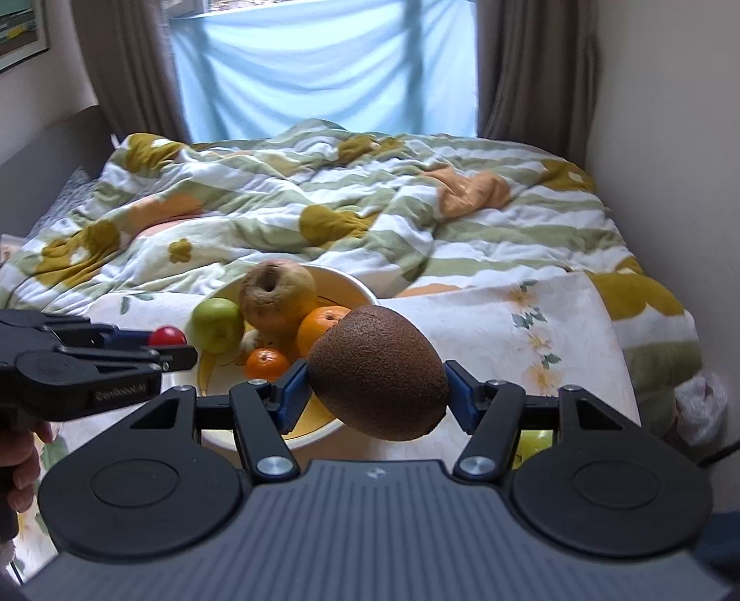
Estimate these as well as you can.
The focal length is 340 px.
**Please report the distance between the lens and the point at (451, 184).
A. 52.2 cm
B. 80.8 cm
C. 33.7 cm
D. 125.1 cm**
B

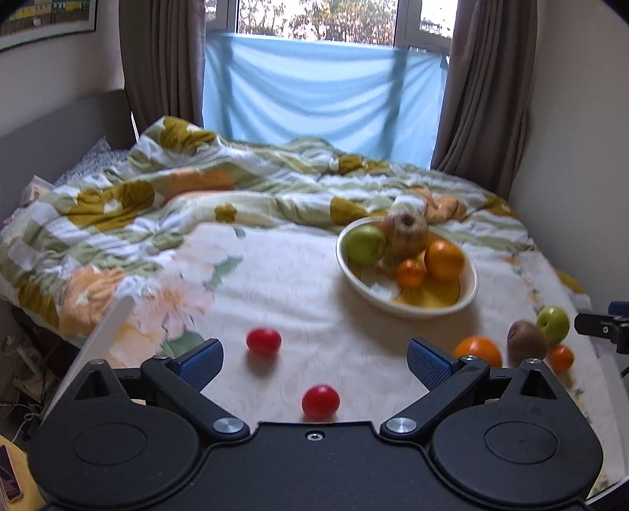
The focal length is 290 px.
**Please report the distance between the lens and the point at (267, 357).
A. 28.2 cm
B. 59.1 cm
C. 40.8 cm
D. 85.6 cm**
A

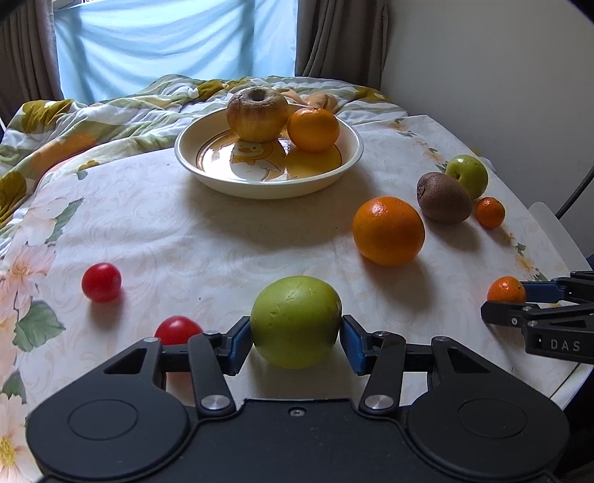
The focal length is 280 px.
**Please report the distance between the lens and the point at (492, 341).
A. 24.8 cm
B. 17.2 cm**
B

